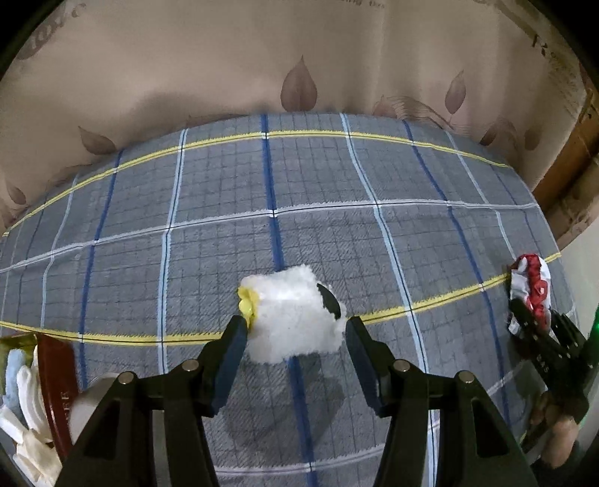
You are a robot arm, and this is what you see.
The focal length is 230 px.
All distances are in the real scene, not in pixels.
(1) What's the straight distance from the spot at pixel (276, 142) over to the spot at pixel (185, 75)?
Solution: 141 mm
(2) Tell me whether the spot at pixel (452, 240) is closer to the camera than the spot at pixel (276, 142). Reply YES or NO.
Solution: YES
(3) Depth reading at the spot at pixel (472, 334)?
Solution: 161 mm
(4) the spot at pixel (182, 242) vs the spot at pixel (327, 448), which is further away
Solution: The spot at pixel (182, 242)
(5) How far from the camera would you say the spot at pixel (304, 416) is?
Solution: 135 mm
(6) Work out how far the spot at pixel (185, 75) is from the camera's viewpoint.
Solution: 175 mm
